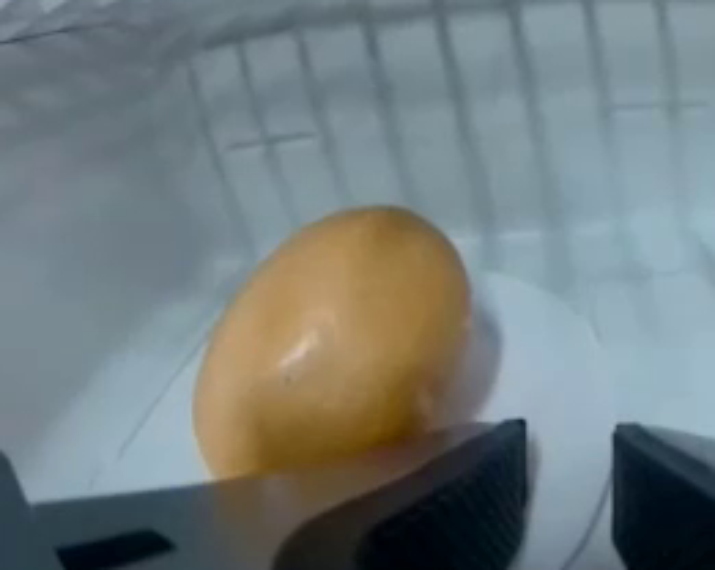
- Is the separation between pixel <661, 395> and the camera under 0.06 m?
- no
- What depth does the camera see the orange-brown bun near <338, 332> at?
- 0.113 m
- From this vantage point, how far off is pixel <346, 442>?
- 0.111 m
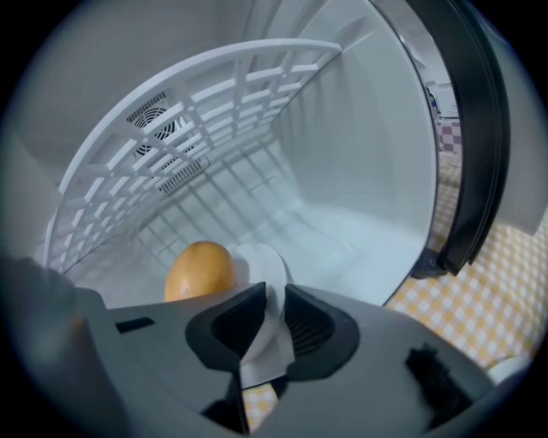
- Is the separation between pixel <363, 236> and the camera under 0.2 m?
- yes
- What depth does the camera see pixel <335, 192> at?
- 0.161 m
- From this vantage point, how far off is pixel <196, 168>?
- 0.180 m
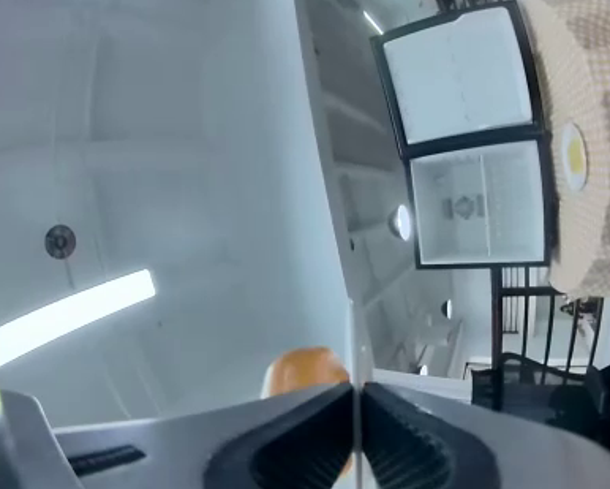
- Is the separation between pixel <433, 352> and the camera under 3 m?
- no
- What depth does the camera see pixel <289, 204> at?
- 2.231 m
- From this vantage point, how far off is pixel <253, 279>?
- 2.832 m
